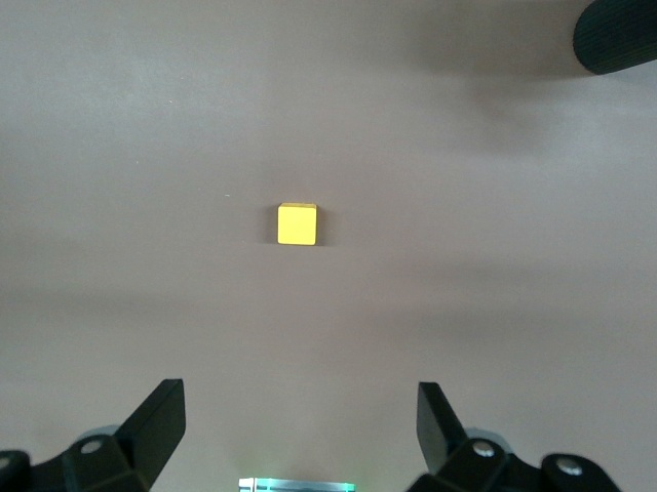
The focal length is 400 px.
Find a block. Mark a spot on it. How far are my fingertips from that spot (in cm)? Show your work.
Where the fingertips would meet: pixel (304, 392), depth ≈ 16.4 cm
Block: pixel (298, 217), depth ≈ 52.0 cm
Ahead = object depth - fingertip depth = 52.0 - 16.4 = 35.6 cm
Right of the fingertips ≈ -3.2 cm
Down from the fingertips ≈ -9.9 cm
Distance = sqrt(ahead^2 + right^2 + down^2) = sqrt(35.6^2 + (-3.2)^2 + (-9.9)^2) = 37.1 cm
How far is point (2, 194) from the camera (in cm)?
55.6
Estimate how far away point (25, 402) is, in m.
0.629
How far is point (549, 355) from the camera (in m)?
0.624
